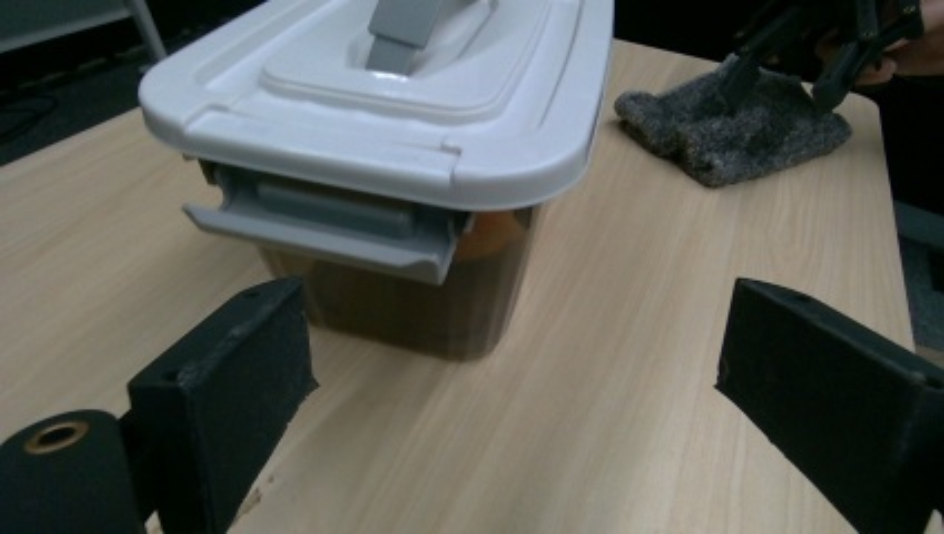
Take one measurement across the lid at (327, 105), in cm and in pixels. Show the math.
Real size ≈ 16.0 cm
Edge pixels: (141, 105), (597, 105)
Apparent size = 597 − 141 = 456 px
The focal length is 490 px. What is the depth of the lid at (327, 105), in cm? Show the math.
Depth = focal length × real size ÷ apparent size = 490 × 16.0 ÷ 456 = 17.2 cm
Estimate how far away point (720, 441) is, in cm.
22.9
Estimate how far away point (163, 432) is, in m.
0.061
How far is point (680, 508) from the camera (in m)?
0.207
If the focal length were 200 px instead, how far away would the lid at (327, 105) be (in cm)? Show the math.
Depth = focal length × real size ÷ apparent size = 200 × 16.0 ÷ 456 = 7.0 cm
